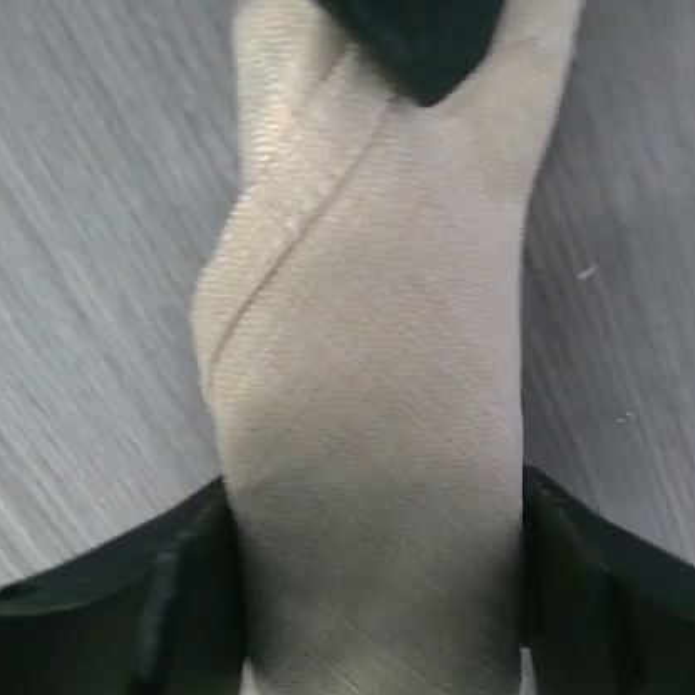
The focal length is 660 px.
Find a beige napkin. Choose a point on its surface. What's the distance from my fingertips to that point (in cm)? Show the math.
Where the fingertips would meet: pixel (388, 480), depth ≈ 14.9 cm
Beige napkin: pixel (359, 339), depth ≈ 10.2 cm
Forward = object depth - fingertip depth = 10.2 - 14.9 = -4.7 cm
Right of the fingertips ≈ -0.4 cm
Down from the fingertips ≈ -2.8 cm
Distance = √(forward² + right² + down²) = √((-4.7)² + (-0.4)² + (-2.8)²) = 5.5 cm
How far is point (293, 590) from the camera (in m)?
0.112
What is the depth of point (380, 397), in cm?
10.4
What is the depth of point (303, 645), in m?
0.114
